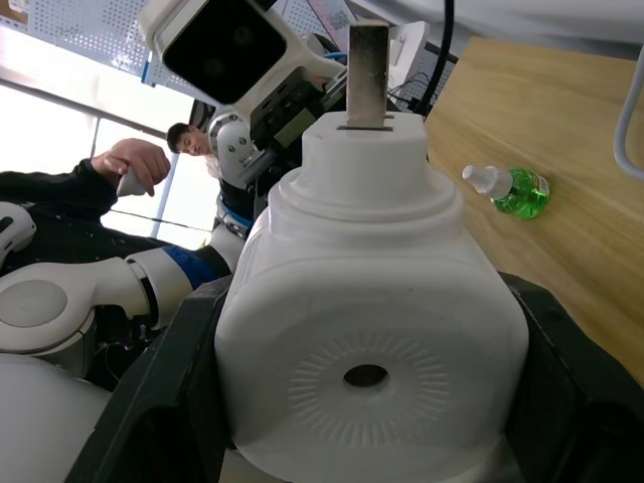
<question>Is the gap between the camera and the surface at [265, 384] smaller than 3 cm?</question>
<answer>no</answer>
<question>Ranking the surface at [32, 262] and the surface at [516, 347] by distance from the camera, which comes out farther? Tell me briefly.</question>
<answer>The surface at [32, 262] is further away.</answer>
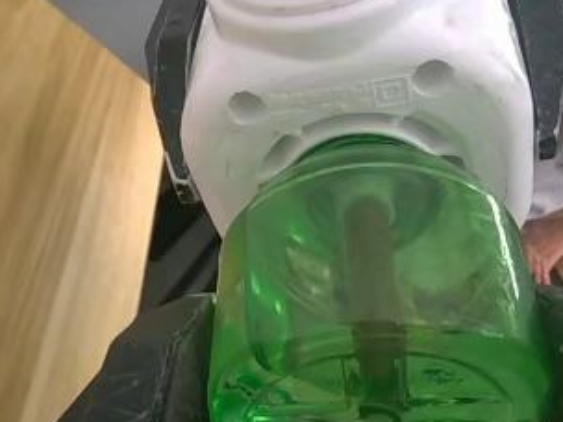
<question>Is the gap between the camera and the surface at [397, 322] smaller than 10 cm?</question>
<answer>yes</answer>
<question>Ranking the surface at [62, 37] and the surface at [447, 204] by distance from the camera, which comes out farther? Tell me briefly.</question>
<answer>The surface at [62, 37] is further away.</answer>
